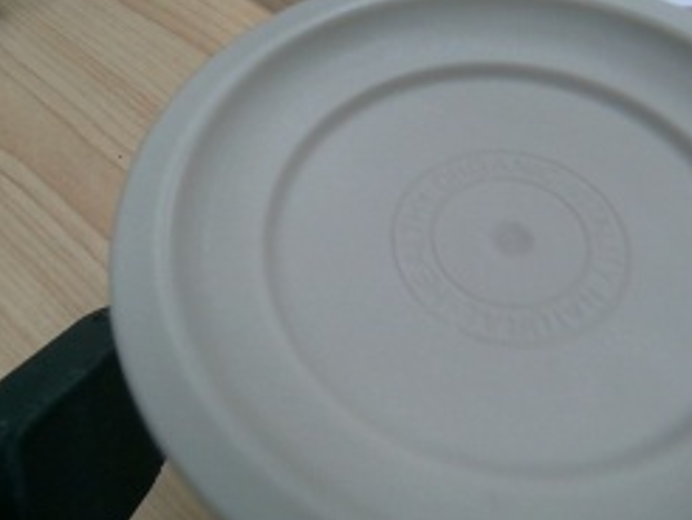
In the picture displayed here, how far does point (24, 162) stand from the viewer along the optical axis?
0.186m

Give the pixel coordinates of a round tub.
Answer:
[532,284]

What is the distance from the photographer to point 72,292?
0.160 metres

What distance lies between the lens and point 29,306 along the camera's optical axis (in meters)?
0.159

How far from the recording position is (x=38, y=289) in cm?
16.1

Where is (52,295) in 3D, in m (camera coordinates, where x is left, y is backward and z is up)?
(0.072, -0.160, -0.009)

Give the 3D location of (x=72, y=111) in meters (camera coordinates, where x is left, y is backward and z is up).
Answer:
(0.083, -0.198, 0.045)

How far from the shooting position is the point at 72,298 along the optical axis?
15.9 centimetres

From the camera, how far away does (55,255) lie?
0.548 ft

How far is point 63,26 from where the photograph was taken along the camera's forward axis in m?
0.222

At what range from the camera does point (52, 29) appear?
0.222 m
